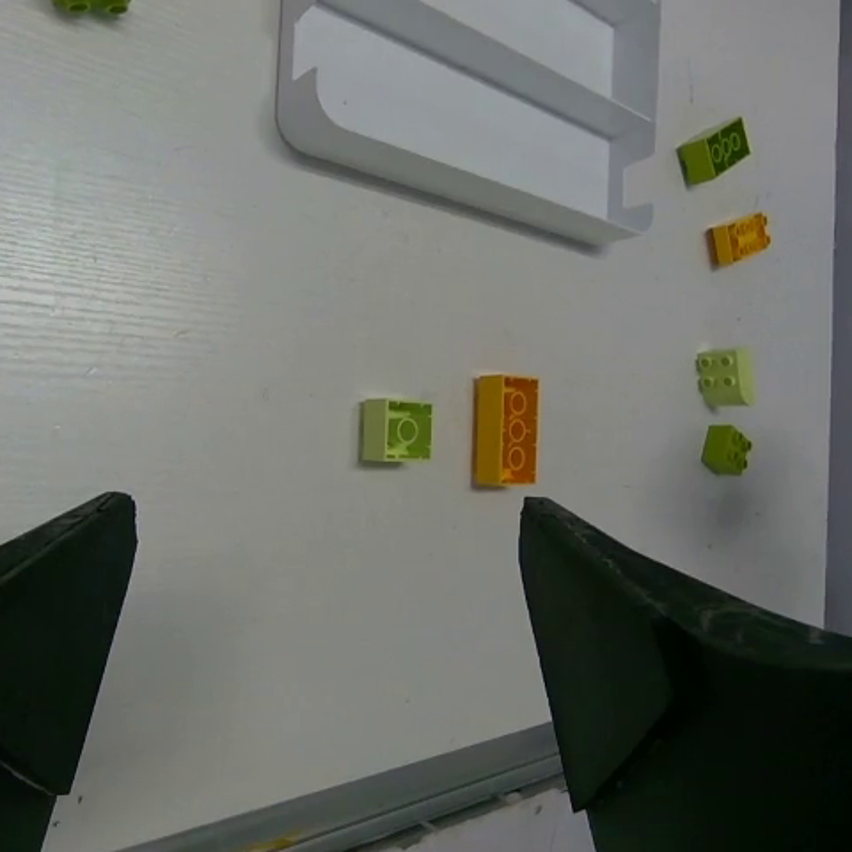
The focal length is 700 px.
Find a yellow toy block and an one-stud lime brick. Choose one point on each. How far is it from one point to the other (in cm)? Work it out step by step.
Yellow toy block: pixel (506, 398), depth ≈ 40.3 cm
One-stud lime brick: pixel (394, 425), depth ≈ 35.7 cm
Offset in the image plane ≈ 7.0 cm
Depth offset = 40.3 − 35.7 = 4.6 cm
Total distance = √(offset in the image plane² + depth offset²) = √(7.0² + 4.6²) = 8.4 cm
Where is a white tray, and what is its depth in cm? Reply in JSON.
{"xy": [506, 107], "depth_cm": 42.4}
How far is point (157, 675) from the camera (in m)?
0.307
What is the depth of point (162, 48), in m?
0.304
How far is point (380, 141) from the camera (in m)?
0.328
